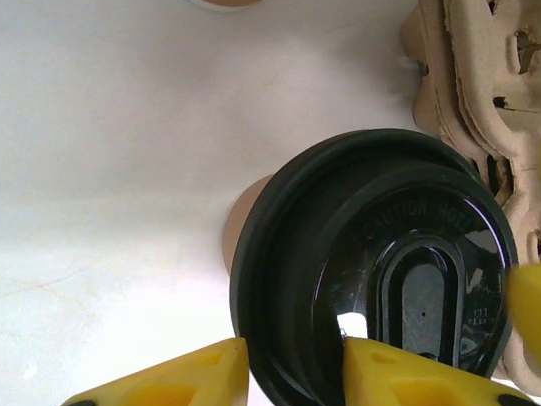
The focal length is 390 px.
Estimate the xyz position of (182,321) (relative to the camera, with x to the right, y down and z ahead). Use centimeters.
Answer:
(-4.1, 5.5, 18.4)

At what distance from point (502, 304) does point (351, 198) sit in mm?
58

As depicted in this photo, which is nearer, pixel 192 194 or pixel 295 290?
pixel 295 290

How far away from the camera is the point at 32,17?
160 millimetres

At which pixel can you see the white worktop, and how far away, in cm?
(100, 172), 17.0 cm

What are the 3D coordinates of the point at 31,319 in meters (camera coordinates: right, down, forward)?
(-0.099, 0.048, 0.165)

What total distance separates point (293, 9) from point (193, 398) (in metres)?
0.18

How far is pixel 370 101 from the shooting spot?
0.679 feet

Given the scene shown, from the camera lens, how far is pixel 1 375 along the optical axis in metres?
0.16

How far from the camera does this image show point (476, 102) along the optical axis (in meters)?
0.14

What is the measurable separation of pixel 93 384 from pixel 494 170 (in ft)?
0.65

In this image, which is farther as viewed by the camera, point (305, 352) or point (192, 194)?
point (192, 194)

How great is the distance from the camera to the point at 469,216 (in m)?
0.10

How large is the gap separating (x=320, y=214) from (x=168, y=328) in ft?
0.40

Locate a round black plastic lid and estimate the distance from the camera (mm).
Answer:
[369, 262], 92 mm

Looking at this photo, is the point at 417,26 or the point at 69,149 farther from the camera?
the point at 417,26

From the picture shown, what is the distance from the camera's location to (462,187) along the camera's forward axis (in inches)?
3.86

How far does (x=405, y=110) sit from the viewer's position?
214 mm

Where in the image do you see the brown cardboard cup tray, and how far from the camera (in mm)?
[489,62], 146 mm

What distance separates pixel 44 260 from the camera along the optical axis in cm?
16.6
